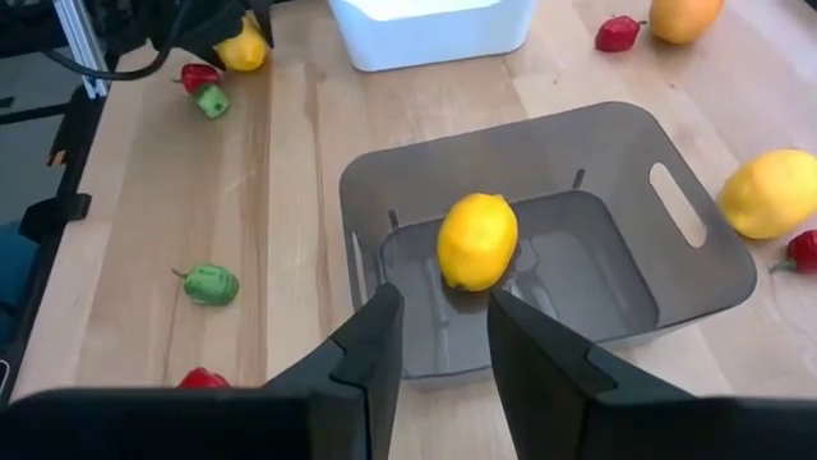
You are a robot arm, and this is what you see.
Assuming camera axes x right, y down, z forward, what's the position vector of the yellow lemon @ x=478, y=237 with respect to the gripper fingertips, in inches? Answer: 1.2, -0.6, 5.8
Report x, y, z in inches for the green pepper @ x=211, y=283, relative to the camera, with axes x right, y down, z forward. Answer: -5.7, 1.5, 11.6
